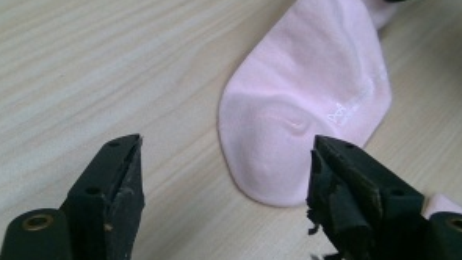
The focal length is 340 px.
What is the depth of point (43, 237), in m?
0.063
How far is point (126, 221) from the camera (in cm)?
8.3
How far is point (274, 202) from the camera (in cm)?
16.2
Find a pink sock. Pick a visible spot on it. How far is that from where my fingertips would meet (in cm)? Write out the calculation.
Where the fingertips would meet: at (226, 166), depth ≈ 11.4 cm
Pink sock: at (310, 105), depth ≈ 18.3 cm
Forward = object depth − fingertip depth = 18.3 − 11.4 = 6.9 cm
Right of the fingertips ≈ 5.1 cm
Down from the fingertips ≈ -2.8 cm
Total distance = √(forward² + right² + down²) = √(6.9² + 5.1² + (-2.8)²) = 9.0 cm
